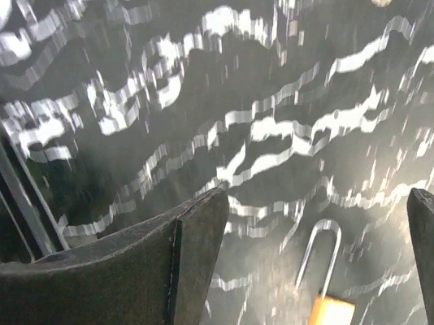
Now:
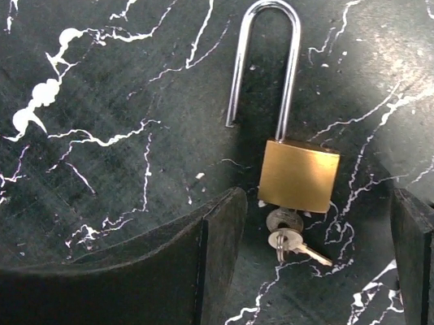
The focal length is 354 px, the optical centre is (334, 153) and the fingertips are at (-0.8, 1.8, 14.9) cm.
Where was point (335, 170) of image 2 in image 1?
[352, 315]
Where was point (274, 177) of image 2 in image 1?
[317, 318]
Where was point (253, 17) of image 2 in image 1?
[317, 233]
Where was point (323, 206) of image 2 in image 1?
out of view
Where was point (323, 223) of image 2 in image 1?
out of view
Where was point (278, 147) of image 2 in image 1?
[322, 300]
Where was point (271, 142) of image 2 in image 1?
[318, 298]
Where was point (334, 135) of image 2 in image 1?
[353, 293]
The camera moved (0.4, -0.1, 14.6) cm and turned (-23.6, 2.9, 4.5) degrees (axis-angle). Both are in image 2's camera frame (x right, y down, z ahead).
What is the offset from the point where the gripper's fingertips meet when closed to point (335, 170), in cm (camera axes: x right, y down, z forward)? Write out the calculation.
Match in image 1: (352, 315)
Lens distortion: small, but the shift is too small to rely on once the turn is undone
Depth by eye ≈ 14.2 cm
Right of the camera = (x - centre x) · depth / focal length = (335 - 334) · 14.2 / 354 = 0.0 cm
Down from the camera = (y - centre y) · depth / focal length = (170 - 153) · 14.2 / 354 = 0.7 cm
From the fingertips = (right, down, depth) - fingertips = (0.0, 0.7, 14.2) - (-0.8, 1.8, 14.9) = (0.8, -1.1, -0.7) cm
Between the fingers? maybe
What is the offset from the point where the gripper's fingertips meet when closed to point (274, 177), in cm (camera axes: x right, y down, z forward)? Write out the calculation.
Match in image 1: (317, 318)
Lens distortion: small, but the shift is too small to rely on once the turn is undone
Depth by eye ≈ 14.2 cm
Right of the camera = (x - centre x) · depth / focal length = (274 - 334) · 14.2 / 354 = -2.4 cm
Down from the camera = (y - centre y) · depth / focal length = (177 - 153) · 14.2 / 354 = 1.0 cm
From the fingertips = (right, down, depth) - fingertips = (-2.4, 1.0, 14.2) - (-0.8, 1.8, 14.9) = (-1.6, -0.8, -0.7) cm
Between the fingers? maybe
